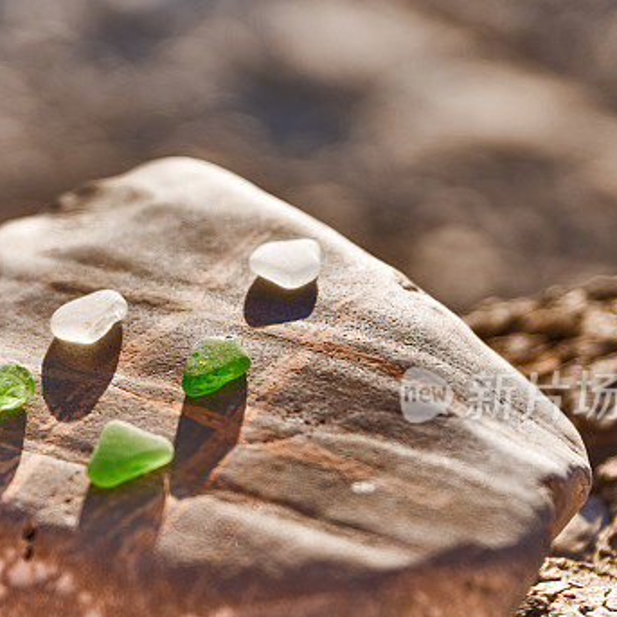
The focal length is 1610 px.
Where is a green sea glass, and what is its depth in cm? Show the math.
Location: (126, 454)
Endpoints: (89, 466), (171, 445)
Span in the image = sqrt((171 - 89)**2 + (466 - 445)**2) = 85 px
True span ~ 2.3 cm
Depth = focal length * true span / span in the image = 1610 * 2.3 / 85 = 43.6 cm
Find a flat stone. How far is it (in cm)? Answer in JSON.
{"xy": [241, 500], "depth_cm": 42.6}
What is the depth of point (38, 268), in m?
0.511
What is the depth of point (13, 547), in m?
0.434
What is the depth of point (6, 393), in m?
0.462
